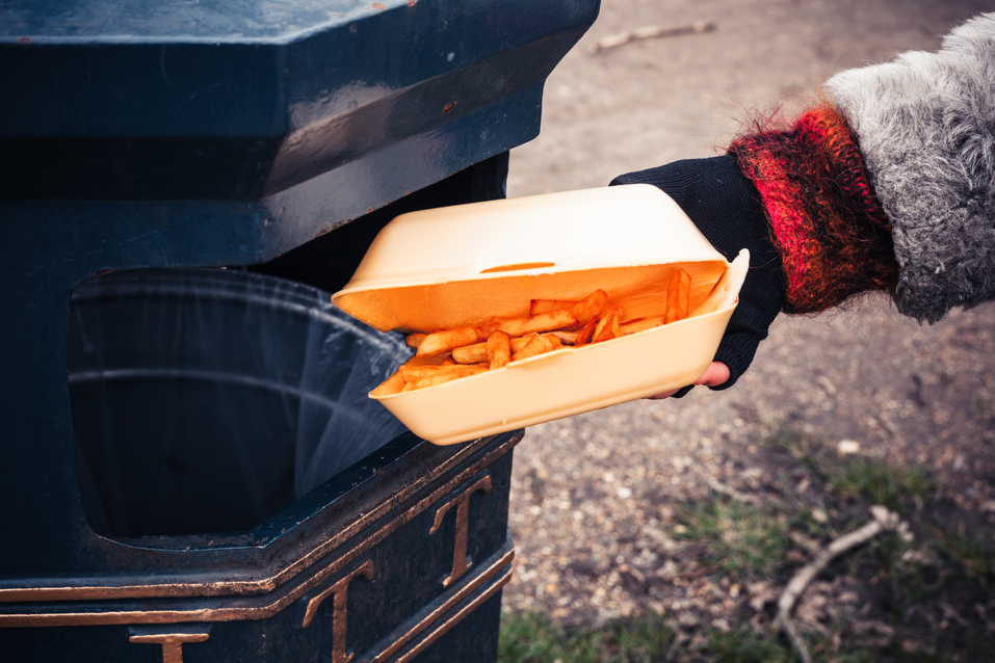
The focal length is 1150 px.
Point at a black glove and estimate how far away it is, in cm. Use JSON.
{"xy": [728, 234], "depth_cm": 69.9}
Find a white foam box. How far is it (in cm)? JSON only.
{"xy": [531, 268], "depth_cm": 58.5}
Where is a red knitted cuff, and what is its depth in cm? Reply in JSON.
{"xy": [820, 209], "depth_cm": 67.8}
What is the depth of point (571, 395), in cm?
59.5
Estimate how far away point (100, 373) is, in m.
0.846
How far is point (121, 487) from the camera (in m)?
0.846
